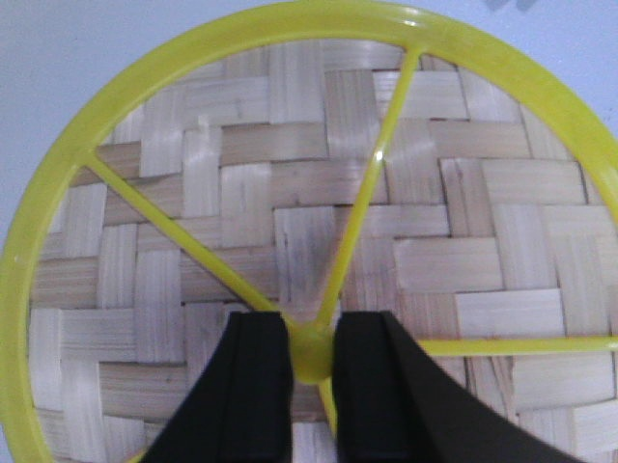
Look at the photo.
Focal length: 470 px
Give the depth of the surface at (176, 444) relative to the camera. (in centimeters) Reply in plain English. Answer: 7.3 centimeters.
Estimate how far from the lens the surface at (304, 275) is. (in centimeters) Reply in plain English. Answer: The depth is 13.9 centimeters.
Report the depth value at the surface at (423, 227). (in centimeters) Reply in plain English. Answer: Roughly 14.5 centimeters from the viewpoint.
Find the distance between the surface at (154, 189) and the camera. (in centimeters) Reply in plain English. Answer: The camera is 15.1 centimeters from the surface at (154, 189).
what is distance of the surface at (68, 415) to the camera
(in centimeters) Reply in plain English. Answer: Roughly 14.3 centimeters.
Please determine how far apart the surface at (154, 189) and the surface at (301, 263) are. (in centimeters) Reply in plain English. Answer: They're about 5.3 centimeters apart.
